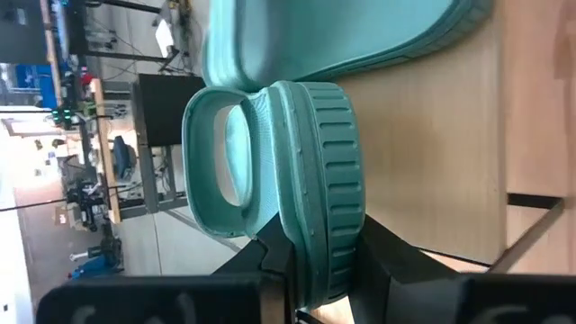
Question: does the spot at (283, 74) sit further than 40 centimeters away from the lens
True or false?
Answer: false

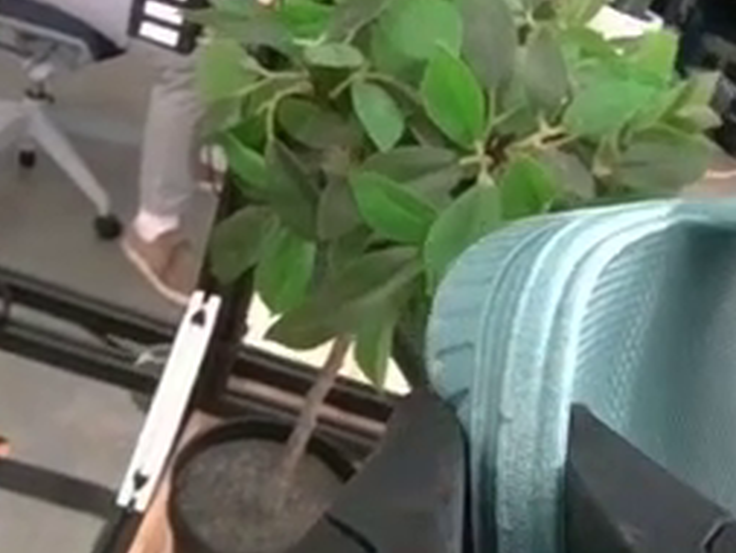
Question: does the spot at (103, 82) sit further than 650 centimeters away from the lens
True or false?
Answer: false

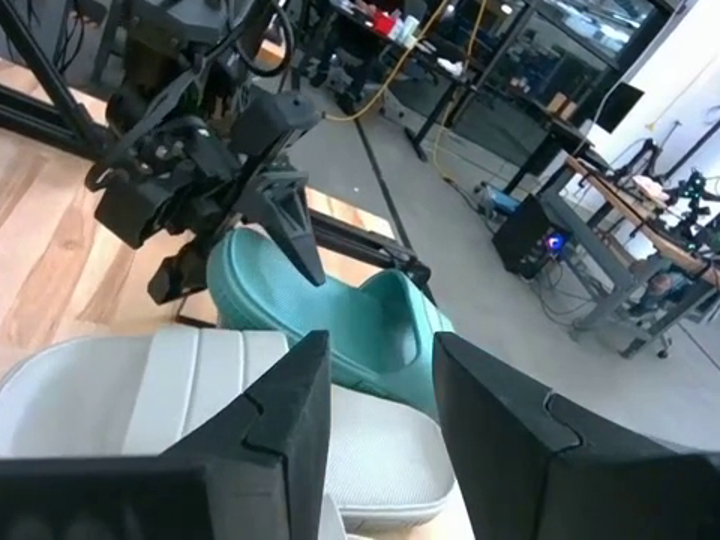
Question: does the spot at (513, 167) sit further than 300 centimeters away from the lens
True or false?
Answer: true

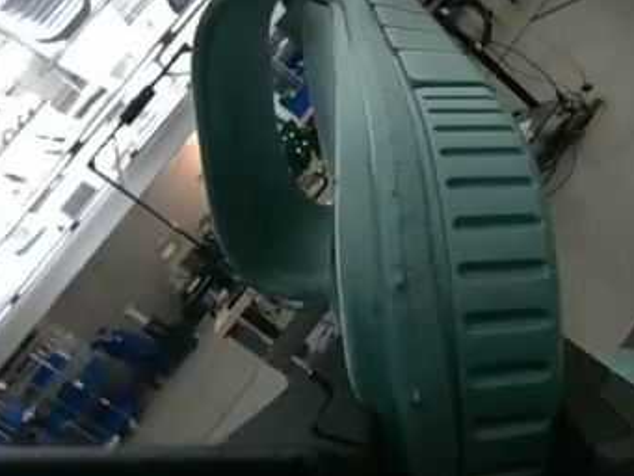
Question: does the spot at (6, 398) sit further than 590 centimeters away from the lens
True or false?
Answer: false

